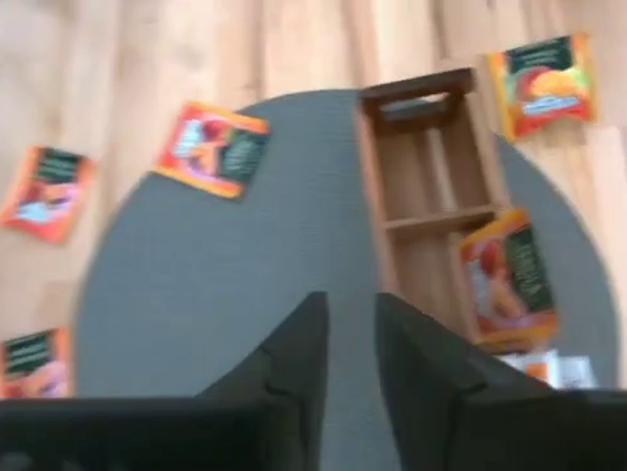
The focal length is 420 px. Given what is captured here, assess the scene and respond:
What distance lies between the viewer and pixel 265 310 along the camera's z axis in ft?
0.98

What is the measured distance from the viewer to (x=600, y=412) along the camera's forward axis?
37 millimetres

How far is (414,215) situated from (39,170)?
1.030 ft

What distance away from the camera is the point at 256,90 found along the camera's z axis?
0.34 metres

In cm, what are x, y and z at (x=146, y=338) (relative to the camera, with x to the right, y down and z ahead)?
(-12.2, 7.5, 30.8)

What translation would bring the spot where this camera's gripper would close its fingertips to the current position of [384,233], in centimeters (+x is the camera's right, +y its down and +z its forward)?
(3.1, -2.0, 14.2)

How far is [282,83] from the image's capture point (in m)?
0.34

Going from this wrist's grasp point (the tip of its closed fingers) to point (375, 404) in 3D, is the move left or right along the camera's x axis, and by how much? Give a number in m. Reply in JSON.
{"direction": "right", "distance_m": 0.029}

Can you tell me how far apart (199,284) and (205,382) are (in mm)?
69

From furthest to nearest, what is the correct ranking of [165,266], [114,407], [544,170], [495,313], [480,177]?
1. [165,266]
2. [544,170]
3. [480,177]
4. [495,313]
5. [114,407]

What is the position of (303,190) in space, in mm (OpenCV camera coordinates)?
(-7, -33, 315)

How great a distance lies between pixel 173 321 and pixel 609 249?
301 millimetres

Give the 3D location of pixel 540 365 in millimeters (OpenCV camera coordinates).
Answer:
(104, 60, 192)

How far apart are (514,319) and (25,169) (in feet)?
1.30

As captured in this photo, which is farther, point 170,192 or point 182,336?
point 170,192

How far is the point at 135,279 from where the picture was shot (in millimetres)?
321

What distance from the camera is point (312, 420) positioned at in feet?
0.24

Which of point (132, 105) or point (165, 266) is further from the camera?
point (132, 105)

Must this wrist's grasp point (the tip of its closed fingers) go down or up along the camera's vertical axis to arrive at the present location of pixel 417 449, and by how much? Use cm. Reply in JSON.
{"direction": "down", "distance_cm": 2.1}

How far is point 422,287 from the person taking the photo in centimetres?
27.6

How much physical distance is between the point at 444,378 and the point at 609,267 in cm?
26.5

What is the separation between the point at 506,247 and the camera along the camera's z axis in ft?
0.74

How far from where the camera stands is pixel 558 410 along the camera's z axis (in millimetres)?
42

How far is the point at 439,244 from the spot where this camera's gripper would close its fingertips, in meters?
0.19

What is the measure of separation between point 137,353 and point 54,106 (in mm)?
238

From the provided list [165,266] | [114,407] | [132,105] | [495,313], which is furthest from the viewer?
[132,105]

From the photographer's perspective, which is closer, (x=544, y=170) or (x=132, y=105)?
(x=544, y=170)
